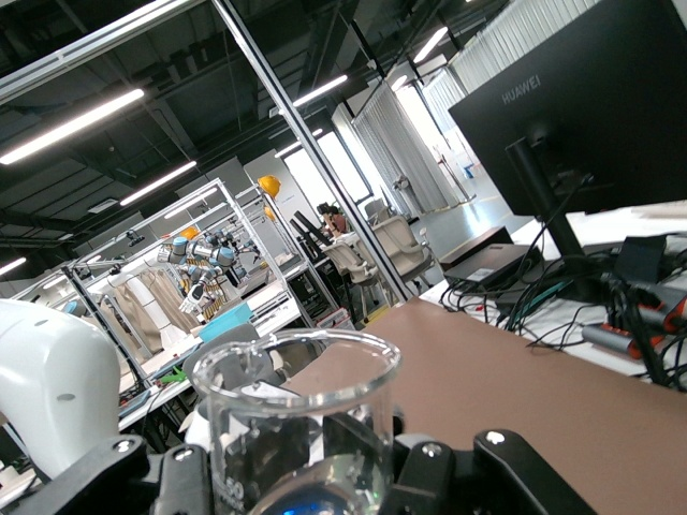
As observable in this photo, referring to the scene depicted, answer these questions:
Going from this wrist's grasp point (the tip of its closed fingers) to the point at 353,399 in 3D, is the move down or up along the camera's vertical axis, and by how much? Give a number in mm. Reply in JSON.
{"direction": "up", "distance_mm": 27}

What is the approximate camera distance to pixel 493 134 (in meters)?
0.894

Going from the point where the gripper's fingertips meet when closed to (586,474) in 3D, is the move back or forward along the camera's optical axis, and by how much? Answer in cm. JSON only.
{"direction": "forward", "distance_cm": 29.1}

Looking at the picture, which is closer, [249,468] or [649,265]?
[249,468]

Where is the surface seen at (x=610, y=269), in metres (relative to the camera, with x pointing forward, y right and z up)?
(0.738, 0.473, -0.019)

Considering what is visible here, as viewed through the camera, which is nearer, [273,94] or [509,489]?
[509,489]

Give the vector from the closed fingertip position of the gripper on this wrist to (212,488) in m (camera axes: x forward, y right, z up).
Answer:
(-0.065, -0.021, 0.005)

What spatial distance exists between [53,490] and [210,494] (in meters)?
0.032

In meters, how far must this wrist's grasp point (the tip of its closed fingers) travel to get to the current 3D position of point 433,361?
0.776

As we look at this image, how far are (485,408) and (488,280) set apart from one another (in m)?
0.443

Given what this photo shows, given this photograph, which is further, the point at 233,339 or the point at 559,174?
the point at 233,339

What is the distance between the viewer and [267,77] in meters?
1.241

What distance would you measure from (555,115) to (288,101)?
2.619ft

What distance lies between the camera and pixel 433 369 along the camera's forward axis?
0.862 metres

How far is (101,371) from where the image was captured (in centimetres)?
42.0

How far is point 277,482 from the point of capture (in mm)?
92

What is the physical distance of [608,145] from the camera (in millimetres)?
660

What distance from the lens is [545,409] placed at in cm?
57.8

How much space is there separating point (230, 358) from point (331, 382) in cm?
3.2

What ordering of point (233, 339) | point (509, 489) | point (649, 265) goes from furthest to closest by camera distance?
point (233, 339)
point (649, 265)
point (509, 489)

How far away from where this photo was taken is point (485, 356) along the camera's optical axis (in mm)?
791

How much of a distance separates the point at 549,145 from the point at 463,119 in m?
0.244

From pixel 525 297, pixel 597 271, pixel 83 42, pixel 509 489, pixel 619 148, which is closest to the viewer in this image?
pixel 509 489

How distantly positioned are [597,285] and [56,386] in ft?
2.690

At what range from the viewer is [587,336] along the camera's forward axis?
0.656 m

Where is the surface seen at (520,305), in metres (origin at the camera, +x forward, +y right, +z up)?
(0.847, 0.356, -0.094)

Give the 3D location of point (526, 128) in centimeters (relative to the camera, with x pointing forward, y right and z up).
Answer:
(79.6, 34.7, 25.3)
